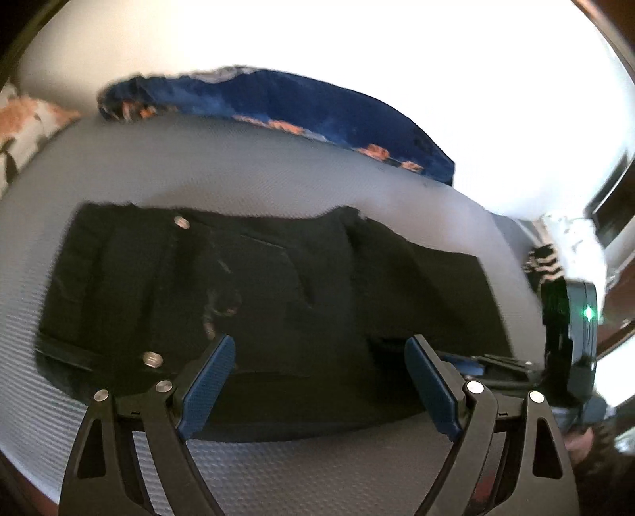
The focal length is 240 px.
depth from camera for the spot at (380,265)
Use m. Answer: ~0.281 m
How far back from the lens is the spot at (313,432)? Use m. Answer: ~0.164 m
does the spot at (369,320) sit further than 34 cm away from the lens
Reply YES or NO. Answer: NO
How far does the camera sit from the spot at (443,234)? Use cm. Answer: ~42.0 cm
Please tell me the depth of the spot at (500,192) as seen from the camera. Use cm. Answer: ~66.1 cm
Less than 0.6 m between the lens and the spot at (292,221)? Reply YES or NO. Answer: YES
